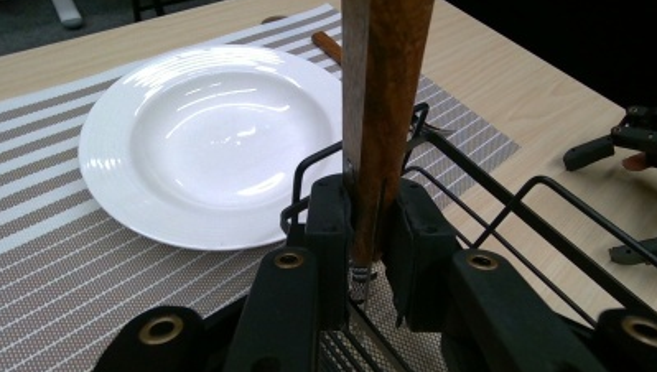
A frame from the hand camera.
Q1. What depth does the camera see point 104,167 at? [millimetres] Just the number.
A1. 242

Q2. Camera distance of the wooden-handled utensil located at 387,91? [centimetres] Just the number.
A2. 7.1

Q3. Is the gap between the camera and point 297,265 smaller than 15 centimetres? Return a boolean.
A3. True

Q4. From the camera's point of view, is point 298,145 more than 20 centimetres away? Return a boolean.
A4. True

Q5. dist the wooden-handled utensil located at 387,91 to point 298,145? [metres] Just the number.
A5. 0.236

